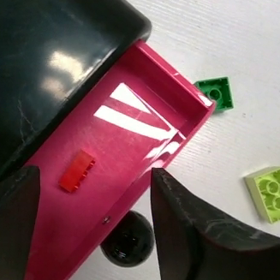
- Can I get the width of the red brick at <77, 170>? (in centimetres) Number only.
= 1.2
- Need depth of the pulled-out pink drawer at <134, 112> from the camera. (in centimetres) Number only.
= 20.2
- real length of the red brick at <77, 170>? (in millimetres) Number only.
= 24
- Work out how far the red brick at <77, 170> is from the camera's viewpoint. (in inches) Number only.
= 7.5
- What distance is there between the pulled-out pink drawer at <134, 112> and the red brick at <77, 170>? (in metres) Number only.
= 0.048
